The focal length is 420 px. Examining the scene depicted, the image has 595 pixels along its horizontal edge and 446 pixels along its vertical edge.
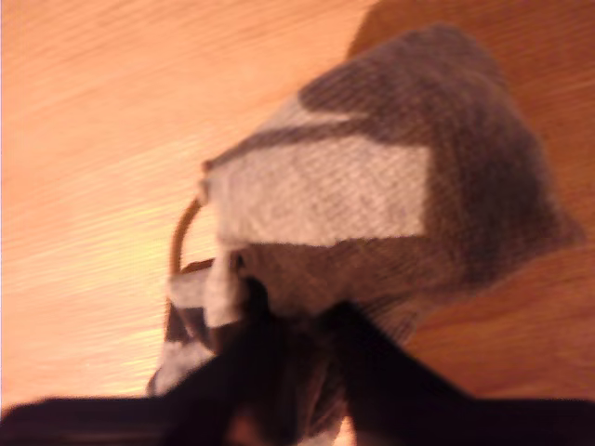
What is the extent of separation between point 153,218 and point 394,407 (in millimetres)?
105

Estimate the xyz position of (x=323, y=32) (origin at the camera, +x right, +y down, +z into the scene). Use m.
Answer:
(0.007, -0.064, 0.139)

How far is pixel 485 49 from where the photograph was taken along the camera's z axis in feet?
0.435

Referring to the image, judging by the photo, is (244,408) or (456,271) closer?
(244,408)

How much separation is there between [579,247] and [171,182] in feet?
0.438

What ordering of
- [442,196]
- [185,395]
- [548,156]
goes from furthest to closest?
[548,156] → [442,196] → [185,395]

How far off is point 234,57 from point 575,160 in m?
0.114

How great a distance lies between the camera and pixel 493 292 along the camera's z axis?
134 millimetres

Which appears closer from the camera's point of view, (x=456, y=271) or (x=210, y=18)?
(x=456, y=271)

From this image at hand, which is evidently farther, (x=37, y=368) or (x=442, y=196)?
(x=37, y=368)

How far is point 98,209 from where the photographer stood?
0.485 ft

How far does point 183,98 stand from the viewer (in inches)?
5.68

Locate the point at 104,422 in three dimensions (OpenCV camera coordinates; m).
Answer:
(-0.025, 0.025, 0.053)

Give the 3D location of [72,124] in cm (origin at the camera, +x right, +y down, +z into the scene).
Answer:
(-8.1, -3.6, 14.8)

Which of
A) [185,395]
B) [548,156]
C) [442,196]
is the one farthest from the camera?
[548,156]

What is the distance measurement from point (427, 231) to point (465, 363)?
0.060 metres

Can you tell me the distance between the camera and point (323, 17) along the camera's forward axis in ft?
0.456

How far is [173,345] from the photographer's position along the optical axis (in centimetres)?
13.6

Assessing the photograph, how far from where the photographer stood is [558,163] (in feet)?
0.432

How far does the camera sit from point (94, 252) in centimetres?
14.8

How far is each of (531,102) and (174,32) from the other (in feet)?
0.391

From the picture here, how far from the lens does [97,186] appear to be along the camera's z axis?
0.485 ft

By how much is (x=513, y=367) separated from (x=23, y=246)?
0.171 meters
